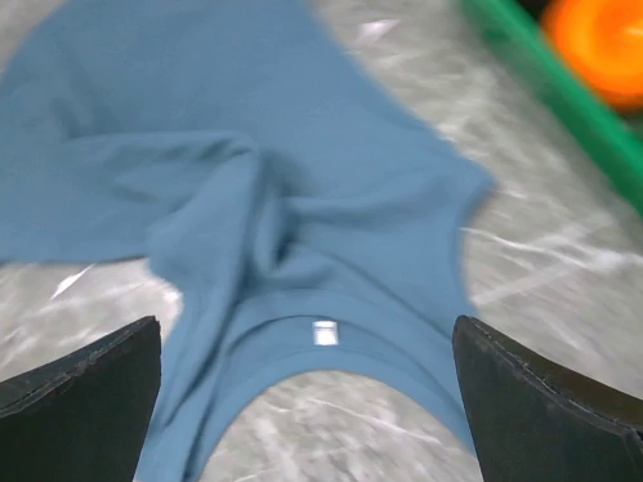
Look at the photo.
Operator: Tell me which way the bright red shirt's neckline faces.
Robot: The shirt is blue; its neckline faces the gripper.
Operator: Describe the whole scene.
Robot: A blue shirt lies partly folded and wrinkled on a grey, marbled surface, with its neckline towards the camera. Two black gripper fingers reach in from the lower corners. At the top right is part of a green container with a round orange item in it.
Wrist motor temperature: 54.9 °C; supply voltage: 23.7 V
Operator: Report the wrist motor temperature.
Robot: The wrist motor temperature is 54.9 °C.
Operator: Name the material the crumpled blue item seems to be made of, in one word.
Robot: Fabric
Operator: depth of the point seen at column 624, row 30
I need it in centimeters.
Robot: 30.5cm.
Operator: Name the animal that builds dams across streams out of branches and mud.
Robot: The beaver
